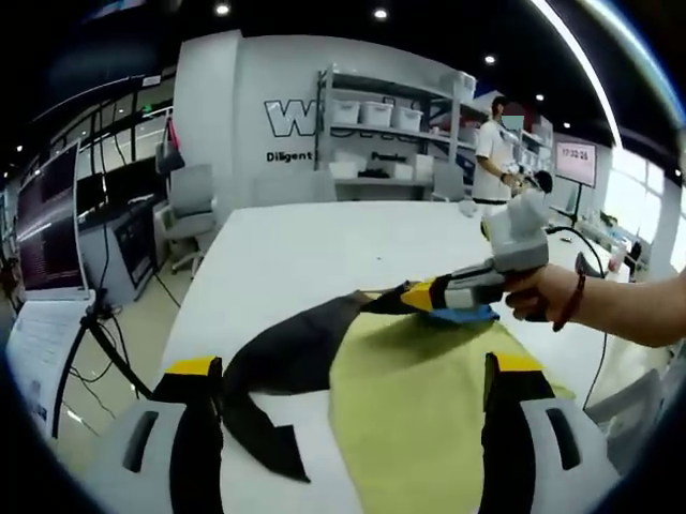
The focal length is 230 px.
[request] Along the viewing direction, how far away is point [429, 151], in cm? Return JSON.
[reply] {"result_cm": 286.9}
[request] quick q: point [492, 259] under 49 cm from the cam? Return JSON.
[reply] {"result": true}
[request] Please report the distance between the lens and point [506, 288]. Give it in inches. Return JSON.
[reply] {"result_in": 7.4}
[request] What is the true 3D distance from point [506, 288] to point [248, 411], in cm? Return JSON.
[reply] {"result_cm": 32.5}
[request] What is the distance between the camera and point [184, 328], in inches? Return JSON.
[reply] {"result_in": 12.9}
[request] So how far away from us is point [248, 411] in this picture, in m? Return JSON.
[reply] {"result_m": 0.213}
